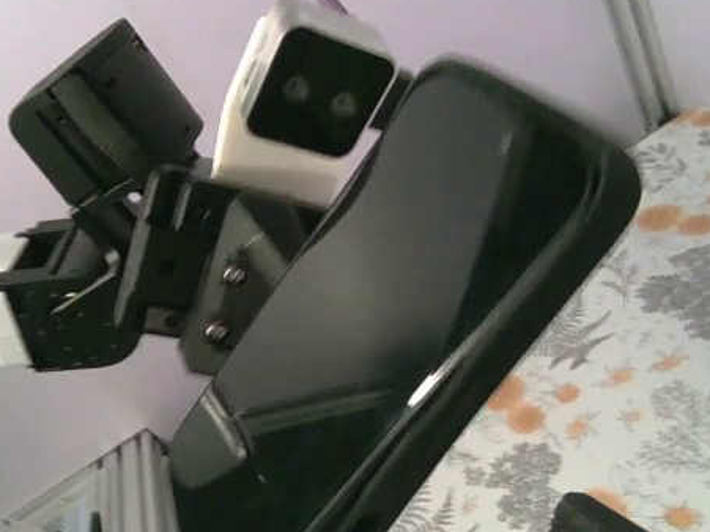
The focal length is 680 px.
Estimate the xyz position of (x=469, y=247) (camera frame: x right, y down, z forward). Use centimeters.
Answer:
(2.2, -0.3, 13.5)

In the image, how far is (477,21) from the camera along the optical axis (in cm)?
75.0

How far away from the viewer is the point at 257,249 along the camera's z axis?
215mm

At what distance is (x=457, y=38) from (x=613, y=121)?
232 millimetres

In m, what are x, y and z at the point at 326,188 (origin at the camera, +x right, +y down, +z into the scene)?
(-0.011, -0.028, 0.250)

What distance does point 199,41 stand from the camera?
663mm

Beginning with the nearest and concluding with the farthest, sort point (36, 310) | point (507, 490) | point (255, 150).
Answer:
point (255, 150)
point (36, 310)
point (507, 490)

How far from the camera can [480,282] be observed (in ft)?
0.428

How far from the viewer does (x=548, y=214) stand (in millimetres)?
124

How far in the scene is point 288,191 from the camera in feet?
0.803

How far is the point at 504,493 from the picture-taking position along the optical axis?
0.535 metres

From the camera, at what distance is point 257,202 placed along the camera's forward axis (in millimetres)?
224

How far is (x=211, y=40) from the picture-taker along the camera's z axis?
66.8cm

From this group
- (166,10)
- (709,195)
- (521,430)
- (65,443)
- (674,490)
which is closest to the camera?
(674,490)

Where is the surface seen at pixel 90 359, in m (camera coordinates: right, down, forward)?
(-0.135, 0.048, 0.329)

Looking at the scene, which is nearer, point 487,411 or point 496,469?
point 496,469

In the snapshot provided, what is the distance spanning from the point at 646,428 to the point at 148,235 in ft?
1.421

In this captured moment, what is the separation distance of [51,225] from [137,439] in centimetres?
54.2

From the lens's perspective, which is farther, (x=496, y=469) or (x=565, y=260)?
(x=496, y=469)

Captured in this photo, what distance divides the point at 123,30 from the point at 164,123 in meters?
0.041

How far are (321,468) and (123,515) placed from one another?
2.187 ft

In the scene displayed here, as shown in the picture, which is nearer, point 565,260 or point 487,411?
point 565,260

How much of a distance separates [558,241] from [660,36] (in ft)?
2.549
